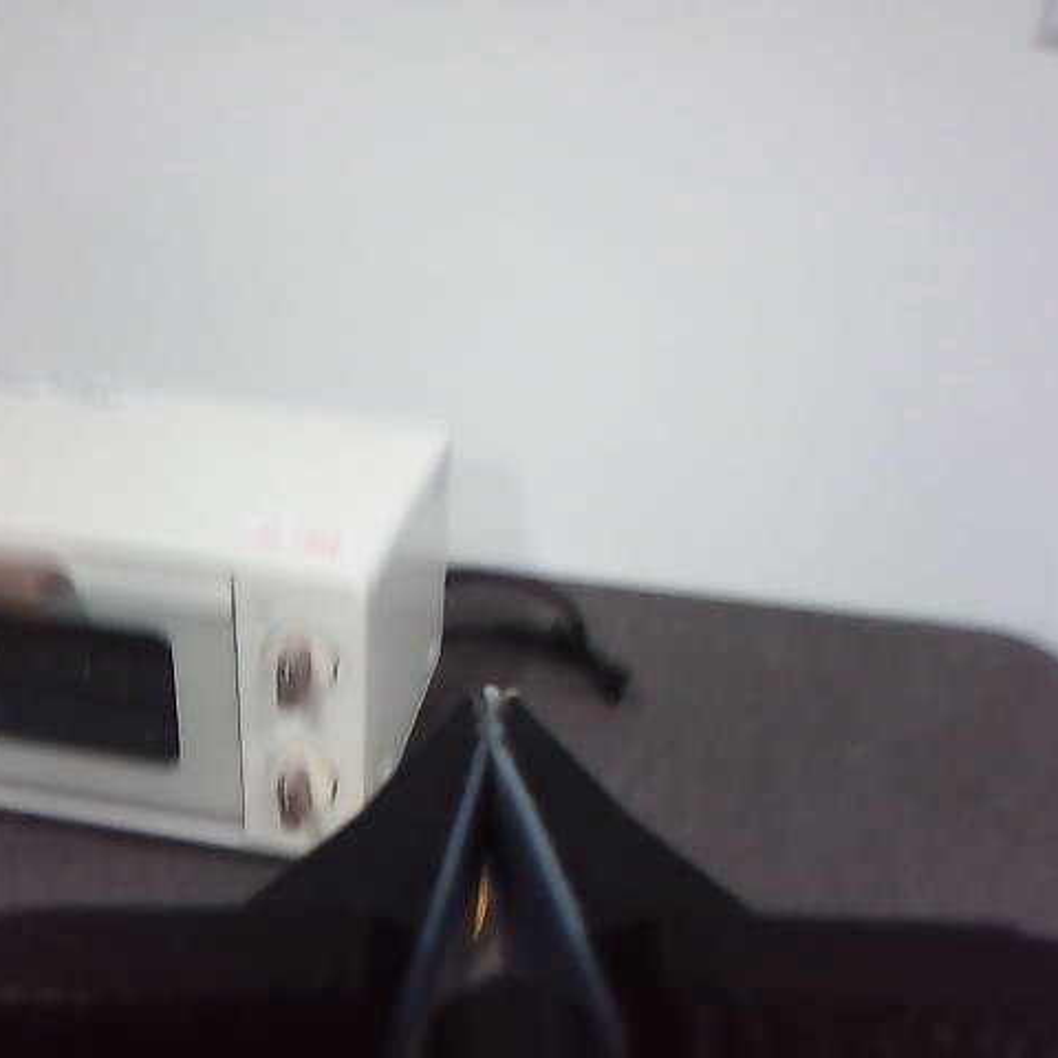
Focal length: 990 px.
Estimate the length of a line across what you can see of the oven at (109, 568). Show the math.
Real size ≈ 25.3 cm
Endpoints: (81, 822), (129, 397)
Apparent size = √((129 - 81)² + (822 - 397)²) = 428 px
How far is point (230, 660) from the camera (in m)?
0.48
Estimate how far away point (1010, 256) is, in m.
0.74
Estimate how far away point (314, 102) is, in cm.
74.0
